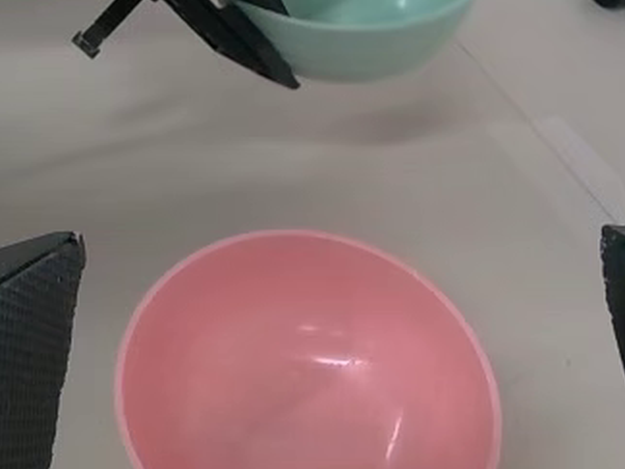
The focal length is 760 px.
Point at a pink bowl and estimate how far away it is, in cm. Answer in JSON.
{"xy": [311, 427], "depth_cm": 30.4}
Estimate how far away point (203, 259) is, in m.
0.288
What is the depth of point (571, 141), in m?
0.453
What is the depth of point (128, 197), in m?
0.367
